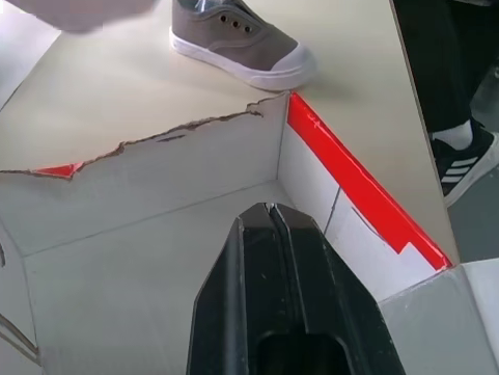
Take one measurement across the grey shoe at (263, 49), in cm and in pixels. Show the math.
Actual span ≈ 15.0 cm
Edge pixels: (172, 8), (314, 72)
Span in pixels = sqrt((314 - 172)^2 + (72 - 8)^2) = 156 px
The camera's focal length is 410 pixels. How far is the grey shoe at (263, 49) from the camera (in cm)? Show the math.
Distance = focal length * actual span / span in pixels = 410 * 15.0 / 156 = 39.4 cm
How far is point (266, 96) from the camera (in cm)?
38.2
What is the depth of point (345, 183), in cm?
22.3
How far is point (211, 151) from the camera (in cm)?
25.5
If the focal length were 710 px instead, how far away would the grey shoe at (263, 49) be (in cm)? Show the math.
Distance = focal length * actual span / span in pixels = 710 * 15.0 / 156 = 68.3 cm
